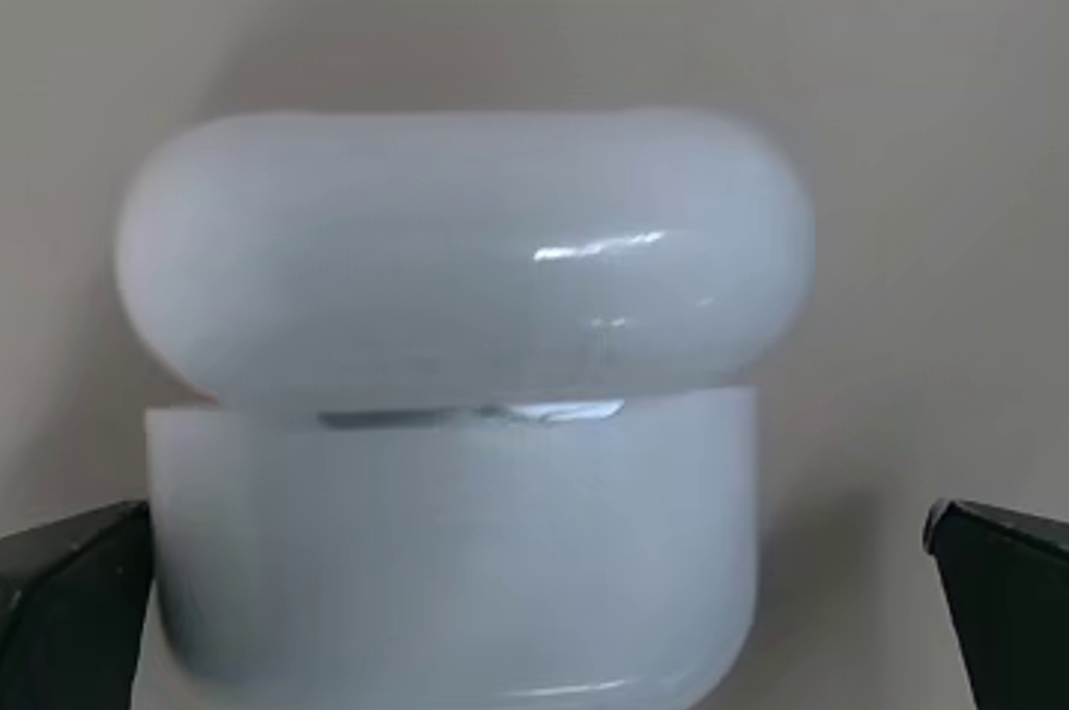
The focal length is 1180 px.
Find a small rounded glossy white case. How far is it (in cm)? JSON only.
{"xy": [455, 508], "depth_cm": 8.5}
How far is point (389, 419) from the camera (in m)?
0.084
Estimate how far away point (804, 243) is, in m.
0.078
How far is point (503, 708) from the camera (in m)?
0.085
